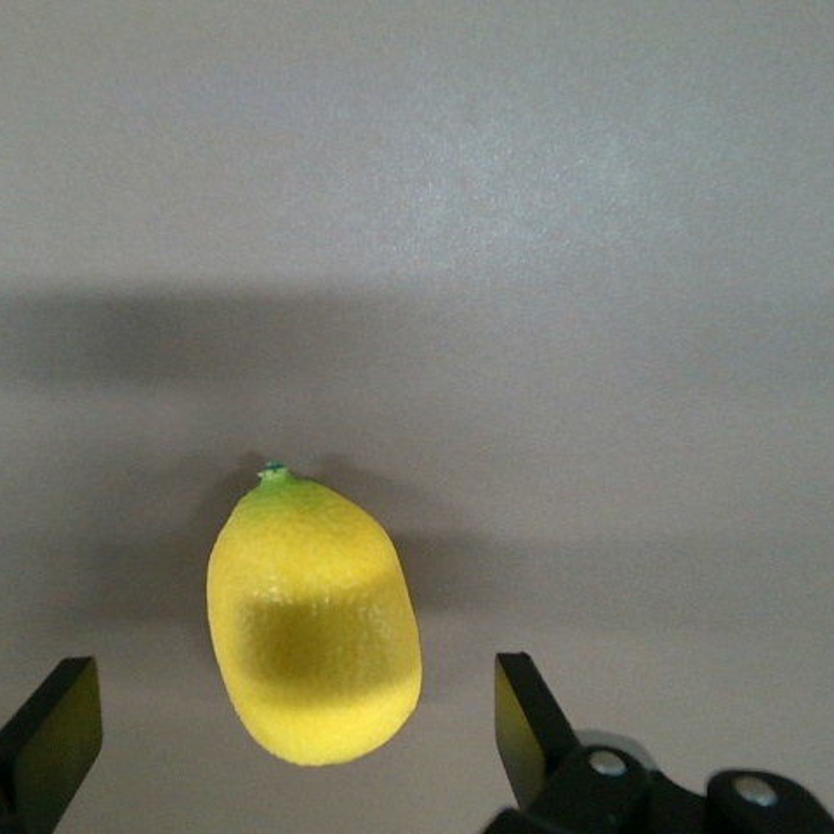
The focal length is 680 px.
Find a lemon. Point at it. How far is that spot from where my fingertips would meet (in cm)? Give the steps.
Where the fingertips would meet: pixel (298, 664), depth ≈ 16.4 cm
Lemon: pixel (310, 607), depth ≈ 17.2 cm
Forward = object depth − fingertip depth = 17.2 − 16.4 = 0.8 cm
Right of the fingertips ≈ 0.2 cm
Down from the fingertips ≈ -1.2 cm
Distance = √(forward² + right² + down²) = √(0.8² + 0.2² + (-1.2)²) = 1.5 cm
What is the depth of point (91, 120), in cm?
19.2
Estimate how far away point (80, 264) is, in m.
0.202
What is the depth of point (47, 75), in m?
0.189
